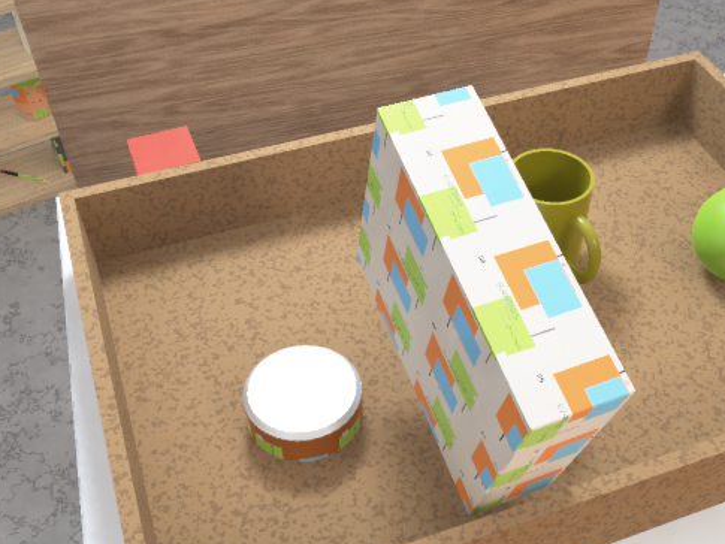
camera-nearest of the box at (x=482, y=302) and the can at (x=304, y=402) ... box
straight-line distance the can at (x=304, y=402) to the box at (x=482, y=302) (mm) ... 228
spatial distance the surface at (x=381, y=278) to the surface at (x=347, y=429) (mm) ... 117
